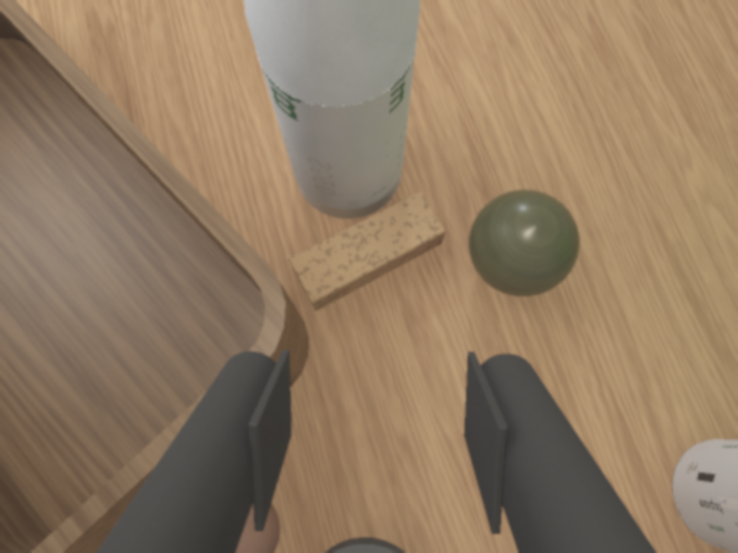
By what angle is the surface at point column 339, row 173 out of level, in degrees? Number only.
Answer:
90
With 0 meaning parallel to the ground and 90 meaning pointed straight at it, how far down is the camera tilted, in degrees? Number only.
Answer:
75
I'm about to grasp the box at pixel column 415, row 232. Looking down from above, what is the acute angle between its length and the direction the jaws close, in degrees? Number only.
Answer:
30
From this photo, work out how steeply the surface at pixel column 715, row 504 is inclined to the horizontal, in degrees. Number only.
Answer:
90
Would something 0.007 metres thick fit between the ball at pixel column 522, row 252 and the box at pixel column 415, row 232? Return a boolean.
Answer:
True
